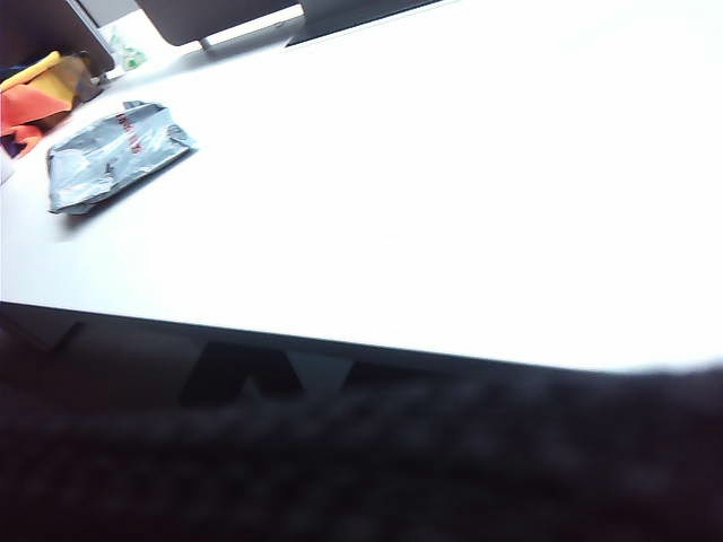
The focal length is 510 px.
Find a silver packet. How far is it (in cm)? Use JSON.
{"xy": [112, 153], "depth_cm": 78.5}
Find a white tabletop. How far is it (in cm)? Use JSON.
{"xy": [452, 169], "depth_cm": 46.1}
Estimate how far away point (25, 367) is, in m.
1.947
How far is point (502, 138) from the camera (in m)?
0.463
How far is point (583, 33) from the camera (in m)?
0.541
